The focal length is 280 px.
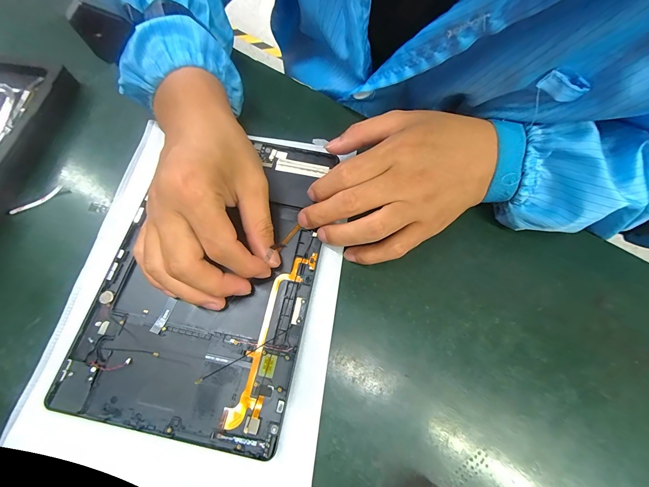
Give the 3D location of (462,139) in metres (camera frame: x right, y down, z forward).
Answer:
(0.101, -0.076, 0.205)

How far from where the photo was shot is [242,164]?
0.20 metres

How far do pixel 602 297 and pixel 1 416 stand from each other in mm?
439

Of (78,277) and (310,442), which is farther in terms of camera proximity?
(78,277)

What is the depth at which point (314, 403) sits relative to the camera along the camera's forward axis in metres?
0.19

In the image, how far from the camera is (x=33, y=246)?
0.23m

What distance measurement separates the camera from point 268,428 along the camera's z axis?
0.18 meters

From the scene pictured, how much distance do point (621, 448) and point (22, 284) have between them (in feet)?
1.46

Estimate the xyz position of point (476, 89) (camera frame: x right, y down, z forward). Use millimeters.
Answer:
(105, -107, 194)

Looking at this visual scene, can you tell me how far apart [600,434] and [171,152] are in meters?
0.34

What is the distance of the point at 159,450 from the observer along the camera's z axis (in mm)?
179

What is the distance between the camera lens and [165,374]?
7.61 inches

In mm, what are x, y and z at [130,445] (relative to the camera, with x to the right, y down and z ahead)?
(-124, 129, 179)

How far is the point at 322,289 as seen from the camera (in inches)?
8.60

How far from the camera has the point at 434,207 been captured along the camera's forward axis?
0.657 feet

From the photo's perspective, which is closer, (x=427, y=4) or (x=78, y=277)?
(x=427, y=4)

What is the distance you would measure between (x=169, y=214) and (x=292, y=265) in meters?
0.09

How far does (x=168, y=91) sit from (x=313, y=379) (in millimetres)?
236

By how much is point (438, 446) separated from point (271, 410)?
0.373 feet

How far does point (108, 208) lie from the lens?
0.780 feet
